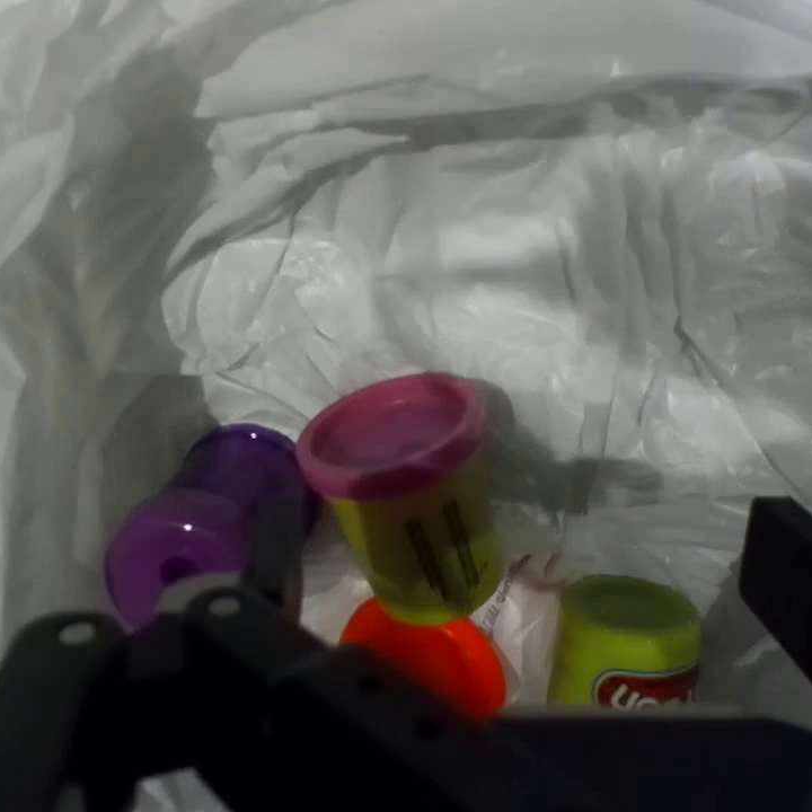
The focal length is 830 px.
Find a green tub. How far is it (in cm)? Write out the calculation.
Pixel: (626, 642)
Edge pixels: (556, 637), (701, 647)
Size in the image = √((701 - 556)² + (647 - 637)²) = 145 px
Physical size ≈ 3.8 cm
Depth = focal length × physical size / size in the image = 830 × 3.8 / 145 = 21.8 cm
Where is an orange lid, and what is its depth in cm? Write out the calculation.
Pixel: (450, 664)
Edge pixels: (359, 606), (506, 687)
Size in the image = √((506 - 359)² + (687 - 606)²) = 168 px
Physical size ≈ 4.9 cm
Depth = focal length × physical size / size in the image = 830 × 4.9 / 168 = 24.2 cm
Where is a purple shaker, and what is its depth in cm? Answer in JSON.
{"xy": [169, 529], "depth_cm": 20.5}
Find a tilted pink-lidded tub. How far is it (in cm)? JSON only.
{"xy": [423, 508], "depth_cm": 19.8}
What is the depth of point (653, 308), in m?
0.21
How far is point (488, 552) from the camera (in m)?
0.22
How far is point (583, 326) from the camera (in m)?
0.22
